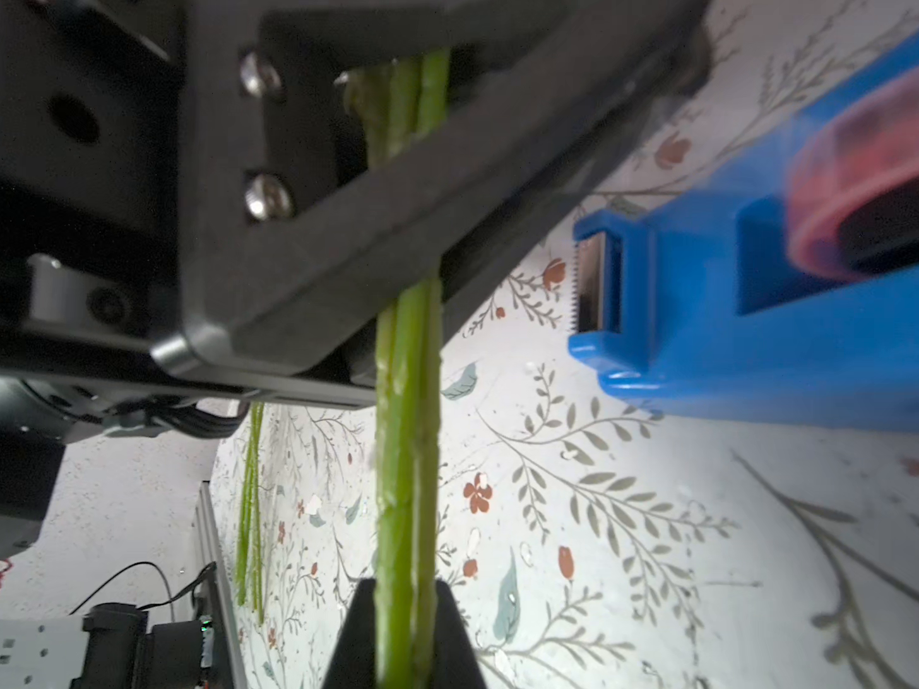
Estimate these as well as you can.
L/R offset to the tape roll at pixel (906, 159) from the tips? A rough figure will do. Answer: 3 inches right.
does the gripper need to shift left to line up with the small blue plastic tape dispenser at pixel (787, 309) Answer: No.
